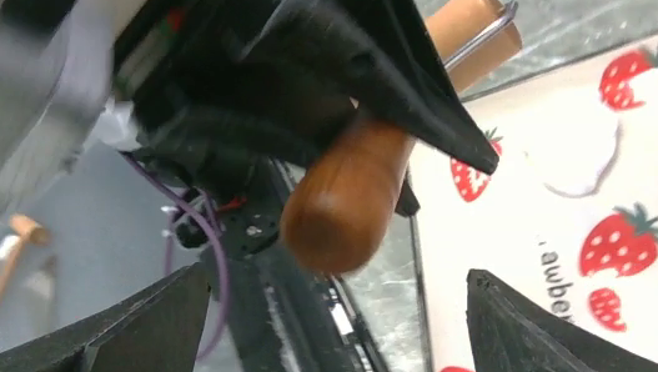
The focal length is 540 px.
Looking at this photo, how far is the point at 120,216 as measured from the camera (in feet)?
2.327

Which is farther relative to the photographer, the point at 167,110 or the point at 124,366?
the point at 167,110

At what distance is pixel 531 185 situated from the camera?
429mm

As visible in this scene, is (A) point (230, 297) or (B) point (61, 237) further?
(B) point (61, 237)

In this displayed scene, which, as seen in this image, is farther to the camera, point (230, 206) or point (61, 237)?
point (61, 237)

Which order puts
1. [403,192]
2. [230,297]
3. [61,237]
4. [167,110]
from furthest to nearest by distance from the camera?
1. [61,237]
2. [230,297]
3. [403,192]
4. [167,110]

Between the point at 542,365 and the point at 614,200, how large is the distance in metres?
0.354

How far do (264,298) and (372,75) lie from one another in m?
0.399

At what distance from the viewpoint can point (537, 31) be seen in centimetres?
48.7

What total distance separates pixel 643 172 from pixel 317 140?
30.4 centimetres

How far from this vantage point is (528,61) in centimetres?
48.1

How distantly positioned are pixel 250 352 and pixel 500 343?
1.434 feet

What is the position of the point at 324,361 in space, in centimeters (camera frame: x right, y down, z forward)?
(-0.4, 15.4, 47.0)

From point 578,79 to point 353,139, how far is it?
347 millimetres

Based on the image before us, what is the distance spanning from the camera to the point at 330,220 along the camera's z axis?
0.137 meters

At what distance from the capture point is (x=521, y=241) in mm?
416

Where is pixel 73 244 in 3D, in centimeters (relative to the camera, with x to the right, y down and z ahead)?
(-34.7, 8.0, 74.5)

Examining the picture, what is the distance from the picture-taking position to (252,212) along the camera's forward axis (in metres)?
0.578

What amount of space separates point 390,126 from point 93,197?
2.219ft

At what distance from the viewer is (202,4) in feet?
0.455

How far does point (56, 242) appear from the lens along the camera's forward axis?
30.22 inches

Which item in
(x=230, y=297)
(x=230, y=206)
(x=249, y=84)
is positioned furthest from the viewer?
(x=230, y=206)

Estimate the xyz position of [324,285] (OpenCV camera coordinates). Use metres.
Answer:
(-0.004, 0.093, 0.502)
